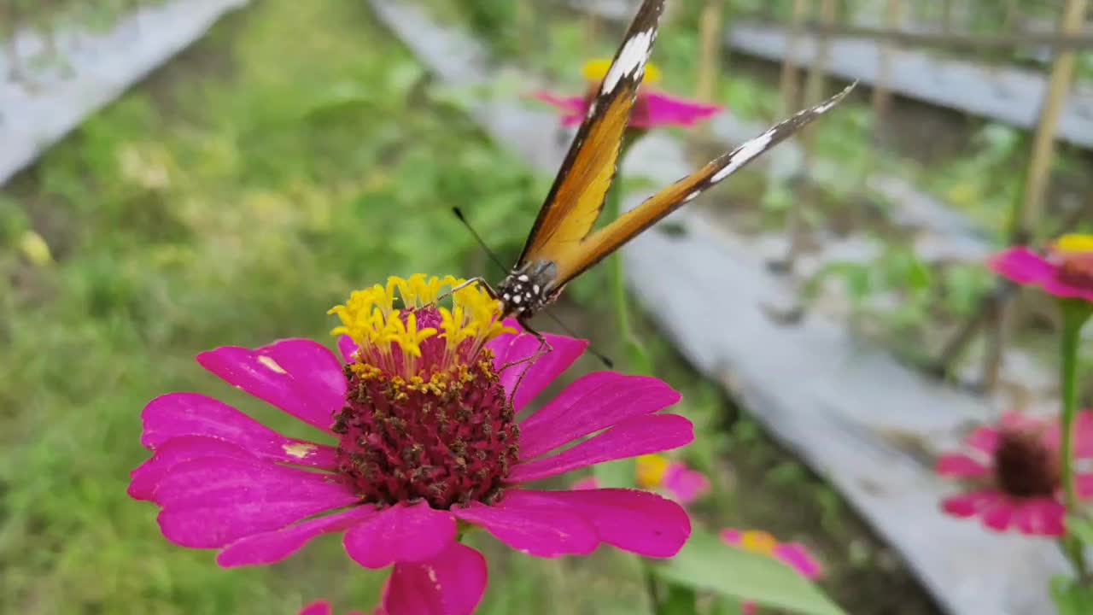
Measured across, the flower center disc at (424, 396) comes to 18 mm.
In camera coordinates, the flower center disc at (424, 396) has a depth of 142 mm.
